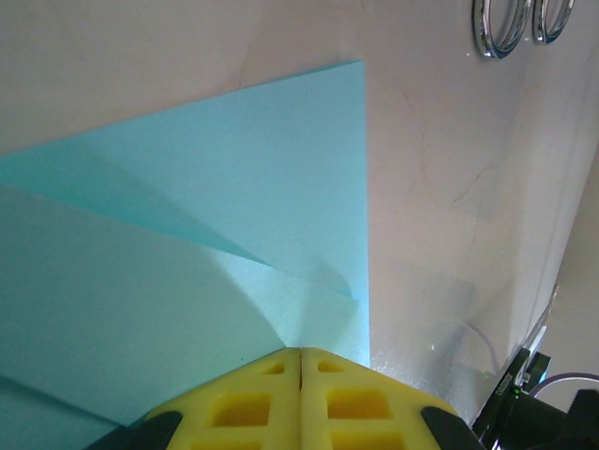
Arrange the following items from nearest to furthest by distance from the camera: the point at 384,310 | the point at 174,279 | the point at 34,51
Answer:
the point at 34,51 < the point at 174,279 < the point at 384,310

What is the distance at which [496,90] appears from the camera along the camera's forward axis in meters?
0.154

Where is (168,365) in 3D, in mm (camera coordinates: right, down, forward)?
(-23, 24, 66)

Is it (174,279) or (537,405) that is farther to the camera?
(537,405)

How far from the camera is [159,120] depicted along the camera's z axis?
0.175ft

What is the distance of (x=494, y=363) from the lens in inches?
13.61

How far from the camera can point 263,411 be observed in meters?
0.072

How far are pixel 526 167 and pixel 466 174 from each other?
10.3 centimetres

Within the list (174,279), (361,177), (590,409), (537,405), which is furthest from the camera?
(537,405)

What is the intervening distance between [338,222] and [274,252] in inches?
0.85

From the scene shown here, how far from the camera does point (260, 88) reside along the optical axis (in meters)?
0.065

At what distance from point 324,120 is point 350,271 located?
0.043 metres

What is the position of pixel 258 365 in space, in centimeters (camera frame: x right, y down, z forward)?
(-0.9, 2.9, 8.1)

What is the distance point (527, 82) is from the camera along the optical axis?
18.5cm

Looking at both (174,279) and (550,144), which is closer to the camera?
(174,279)

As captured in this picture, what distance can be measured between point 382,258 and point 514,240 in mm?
186

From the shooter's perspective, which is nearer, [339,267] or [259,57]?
[259,57]

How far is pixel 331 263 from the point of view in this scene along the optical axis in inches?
3.78

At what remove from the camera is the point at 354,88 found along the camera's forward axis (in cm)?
8.4

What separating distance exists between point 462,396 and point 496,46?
0.233 metres

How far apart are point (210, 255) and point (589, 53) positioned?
0.347m

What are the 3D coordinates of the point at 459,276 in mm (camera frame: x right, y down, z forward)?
(76, 25, 183)

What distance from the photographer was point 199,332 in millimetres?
69
